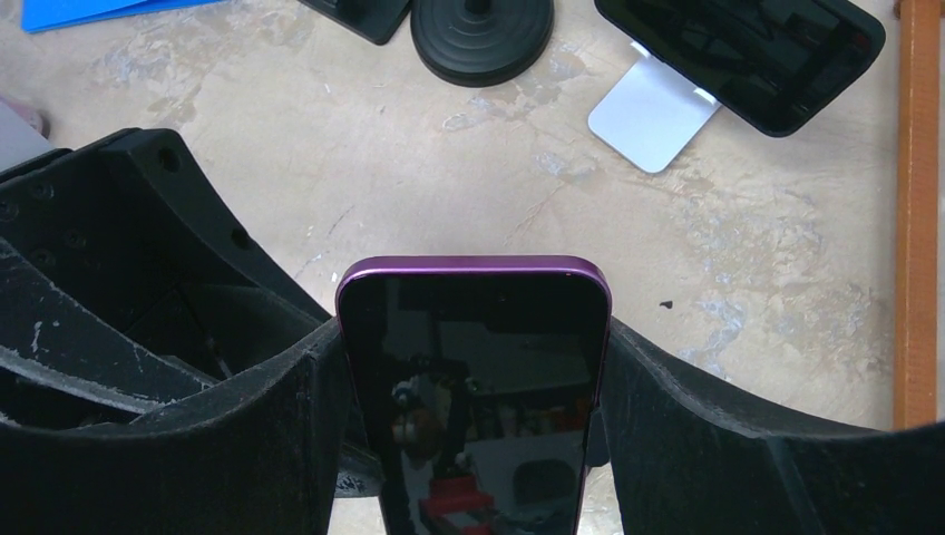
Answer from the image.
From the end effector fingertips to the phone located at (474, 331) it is 18 mm.
